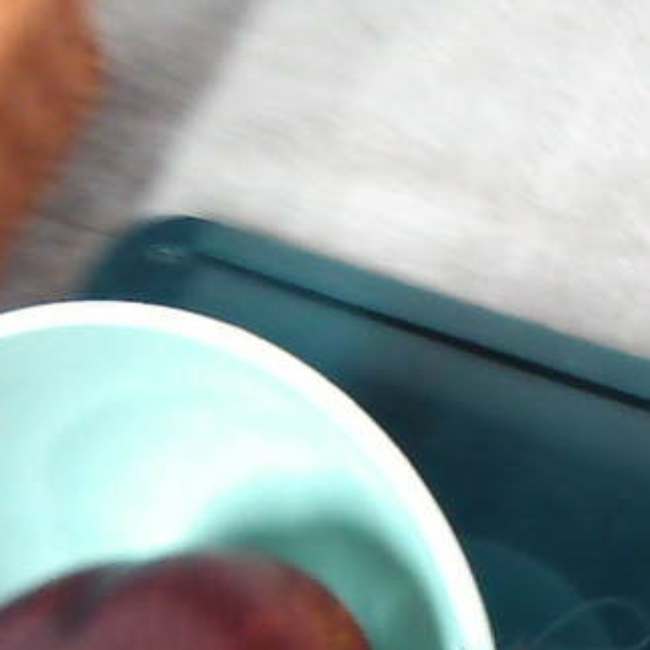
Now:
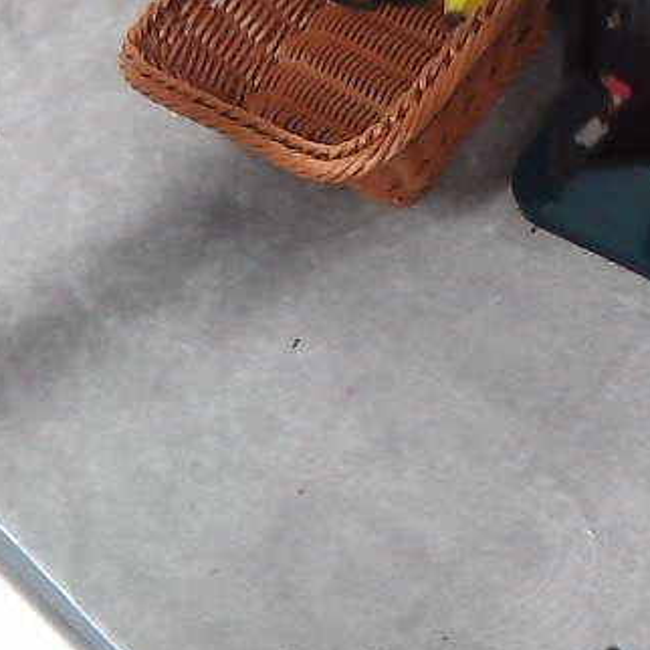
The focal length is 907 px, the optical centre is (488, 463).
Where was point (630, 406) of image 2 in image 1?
out of view
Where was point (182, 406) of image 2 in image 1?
out of view
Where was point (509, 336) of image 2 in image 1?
out of view
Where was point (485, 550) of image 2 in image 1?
out of view
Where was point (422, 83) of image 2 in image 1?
out of view
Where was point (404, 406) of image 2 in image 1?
out of view
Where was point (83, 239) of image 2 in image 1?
out of view
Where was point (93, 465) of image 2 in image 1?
out of view
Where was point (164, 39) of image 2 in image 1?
out of view
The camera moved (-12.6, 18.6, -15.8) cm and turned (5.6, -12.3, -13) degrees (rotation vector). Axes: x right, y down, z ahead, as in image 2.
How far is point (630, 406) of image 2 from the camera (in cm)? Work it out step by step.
Same point in image 1: out of view, so can't triangulate
Depth: about 36.0 cm
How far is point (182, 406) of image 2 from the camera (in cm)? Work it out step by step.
Same point in image 1: out of view, so can't triangulate
Depth: about 43.4 cm
